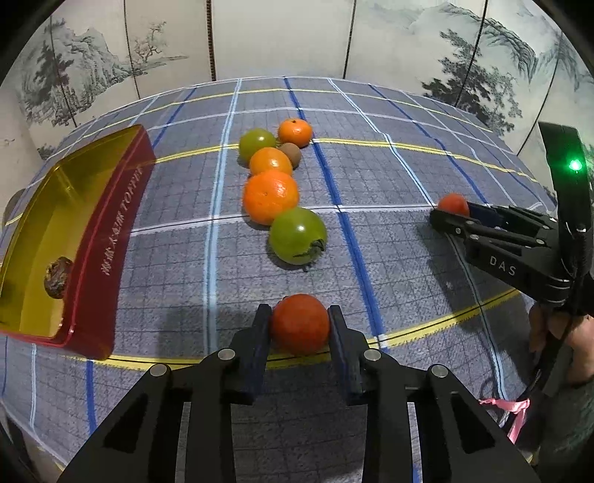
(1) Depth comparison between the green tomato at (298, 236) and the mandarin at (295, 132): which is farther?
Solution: The mandarin is further away.
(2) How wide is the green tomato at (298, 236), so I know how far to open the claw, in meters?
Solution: 0.035 meters wide.
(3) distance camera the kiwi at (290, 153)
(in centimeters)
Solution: Depth: 19.5 centimeters.
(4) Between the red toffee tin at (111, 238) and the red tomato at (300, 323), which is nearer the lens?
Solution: Going with the red tomato.
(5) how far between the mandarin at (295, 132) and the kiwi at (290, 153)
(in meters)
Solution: That's roughly 0.040 meters.
